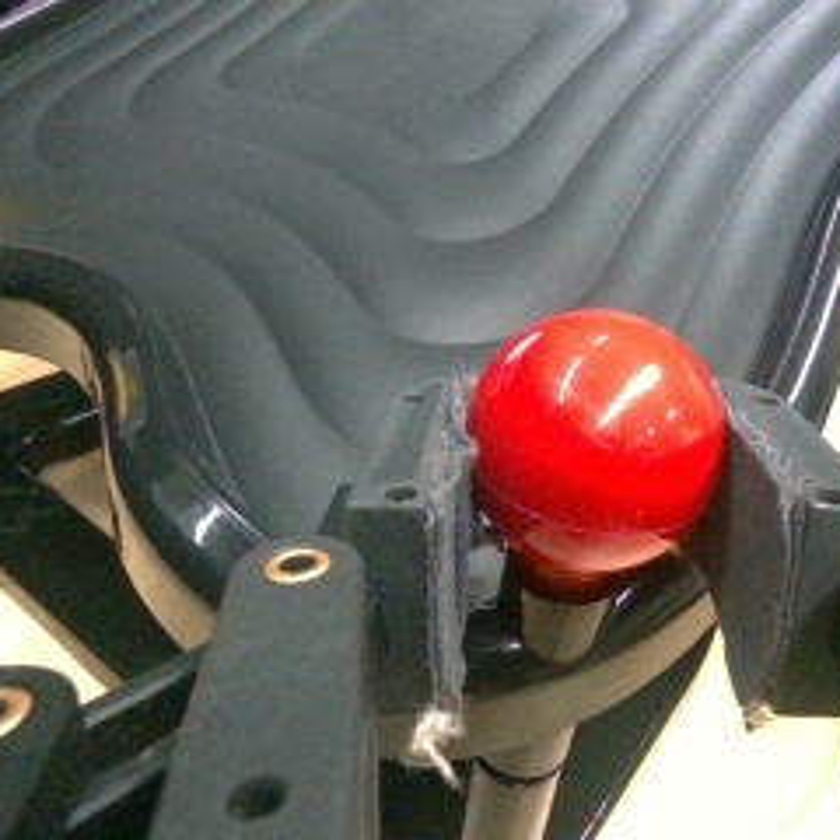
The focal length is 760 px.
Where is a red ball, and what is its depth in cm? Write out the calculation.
Location: (596, 411)
Edge pixels: (484, 510), (709, 375)
Apparent span = √((709 - 484)² + (510 - 375)²) = 262 px
Physical span ≈ 3.2 cm
Distance from the camera = focal length × physical span / apparent span = 760 × 3.2 / 262 = 9.3 cm
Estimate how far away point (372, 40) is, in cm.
23.4
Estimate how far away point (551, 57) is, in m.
0.225
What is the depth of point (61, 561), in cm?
24.4
